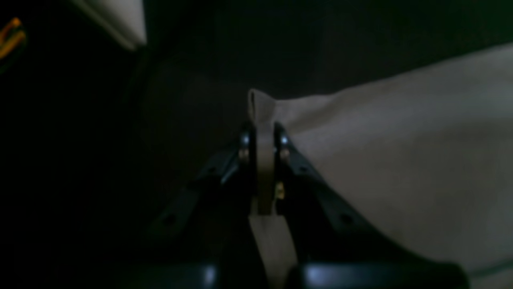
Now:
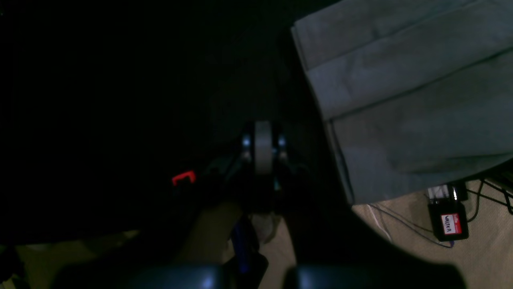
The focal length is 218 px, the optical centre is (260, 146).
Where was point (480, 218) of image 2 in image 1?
out of view
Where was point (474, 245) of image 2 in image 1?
out of view
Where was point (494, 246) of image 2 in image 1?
out of view
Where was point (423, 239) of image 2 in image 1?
out of view
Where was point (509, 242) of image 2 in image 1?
out of view
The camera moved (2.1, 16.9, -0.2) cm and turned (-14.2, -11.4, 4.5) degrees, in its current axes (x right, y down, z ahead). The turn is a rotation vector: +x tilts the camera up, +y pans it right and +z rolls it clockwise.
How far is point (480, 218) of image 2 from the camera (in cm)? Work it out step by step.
Same point in image 1: out of view, so can't triangulate
Depth ≈ 76.8 cm
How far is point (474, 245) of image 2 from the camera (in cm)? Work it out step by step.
Same point in image 1: out of view, so can't triangulate
Depth ≈ 78.4 cm
